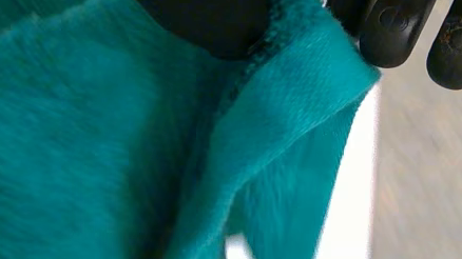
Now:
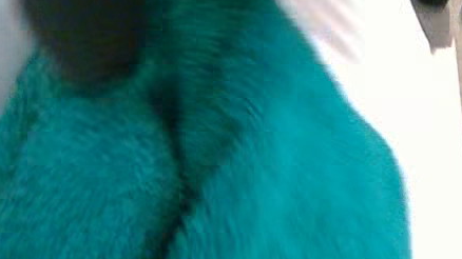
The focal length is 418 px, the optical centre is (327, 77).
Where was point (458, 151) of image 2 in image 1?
[364, 186]
